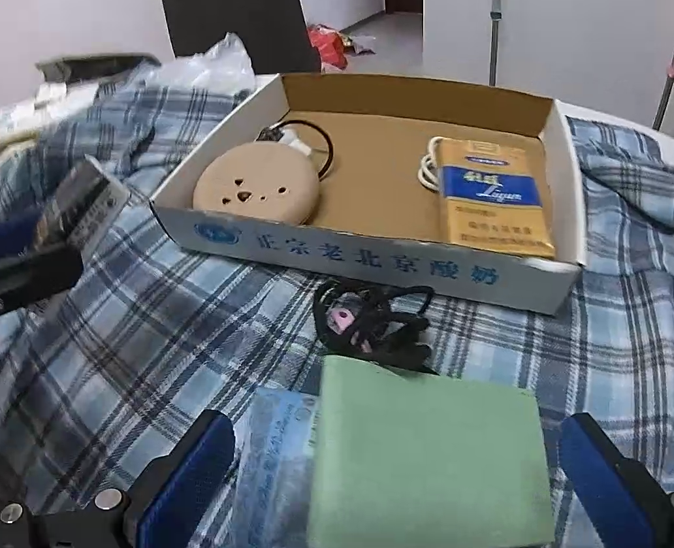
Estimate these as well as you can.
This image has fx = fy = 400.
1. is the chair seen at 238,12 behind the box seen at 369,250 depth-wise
yep
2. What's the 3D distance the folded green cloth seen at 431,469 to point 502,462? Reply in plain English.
Around 2.9 centimeters.
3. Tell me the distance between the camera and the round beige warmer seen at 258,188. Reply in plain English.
Roughly 24.2 centimeters.
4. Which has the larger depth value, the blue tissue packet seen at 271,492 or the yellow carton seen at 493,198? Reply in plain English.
I think the yellow carton.
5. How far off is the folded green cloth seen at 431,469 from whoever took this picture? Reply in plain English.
12.2 centimeters or so.
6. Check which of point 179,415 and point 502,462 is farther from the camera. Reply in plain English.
Point 179,415 is farther.
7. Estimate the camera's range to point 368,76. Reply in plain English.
Somewhere near 30.1 centimeters.
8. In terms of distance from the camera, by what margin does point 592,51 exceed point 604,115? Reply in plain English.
Roughly 58.1 centimeters.
